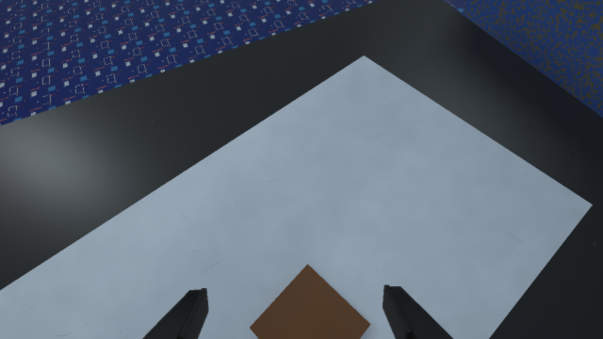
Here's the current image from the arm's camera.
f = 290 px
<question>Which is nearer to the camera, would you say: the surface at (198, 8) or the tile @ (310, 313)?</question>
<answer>tile @ (310, 313)</answer>
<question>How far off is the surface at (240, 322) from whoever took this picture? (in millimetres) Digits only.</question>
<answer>232</answer>
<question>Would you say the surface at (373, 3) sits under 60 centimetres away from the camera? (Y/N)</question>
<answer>Y</answer>
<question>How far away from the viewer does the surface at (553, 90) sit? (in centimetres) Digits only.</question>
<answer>34.0</answer>
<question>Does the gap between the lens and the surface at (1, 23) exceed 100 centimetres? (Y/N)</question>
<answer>Y</answer>
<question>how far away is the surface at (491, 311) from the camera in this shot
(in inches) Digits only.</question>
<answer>9.0</answer>
